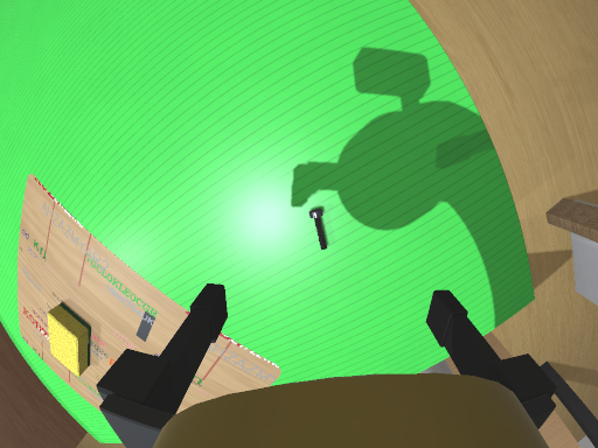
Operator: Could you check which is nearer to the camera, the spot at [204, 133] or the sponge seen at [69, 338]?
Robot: The spot at [204, 133]
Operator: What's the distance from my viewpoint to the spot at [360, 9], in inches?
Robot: Approx. 7.6 inches
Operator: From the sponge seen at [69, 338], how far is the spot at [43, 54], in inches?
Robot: Approx. 15.5 inches
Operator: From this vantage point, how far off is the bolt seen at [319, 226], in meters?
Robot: Approx. 0.234 meters
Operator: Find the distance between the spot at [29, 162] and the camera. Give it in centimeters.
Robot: Approx. 24.8 centimeters
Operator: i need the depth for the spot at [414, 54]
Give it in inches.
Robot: Approx. 7.8 inches
